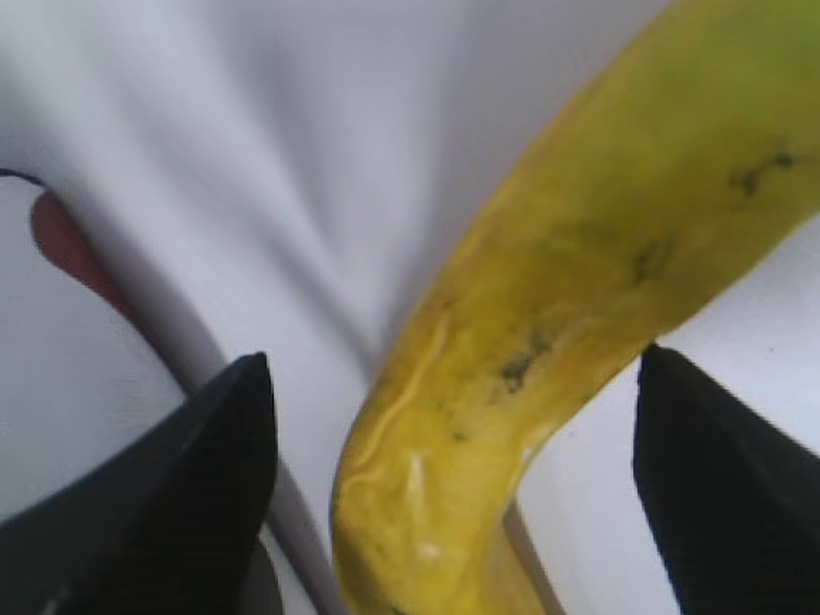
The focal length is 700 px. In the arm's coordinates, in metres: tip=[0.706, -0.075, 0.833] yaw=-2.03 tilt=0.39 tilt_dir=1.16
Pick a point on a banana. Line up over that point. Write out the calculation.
Banana: pixel (752, 100)
Spot straight below the gripper: (452, 400)
Offset right in the picture ≈ 0.038 m
Offset up in the picture ≈ 0.053 m
Picture right, in the arm's axes = (cos(yaw), sin(yaw)) = (cos(-2.03), sin(-2.03)) = (-0.443, -0.896)
Picture up, in the arm's axes = (-sin(yaw), cos(yaw)) = (0.896, -0.443)
Move = offset right × picture right + offset up × picture up = 0.038 × (-0.443, -0.896) + 0.053 × (0.896, -0.443) = (0.031, -0.058) m
New position = tip + move = (0.706, -0.075) + (0.031, -0.058) = (0.737, -0.133) m
Length of the move = √(0.031² + (-0.058)²) = 0.066 m
Lined up to begin with (within 0.02 m)? 0.066 ≥ 0.02, so no
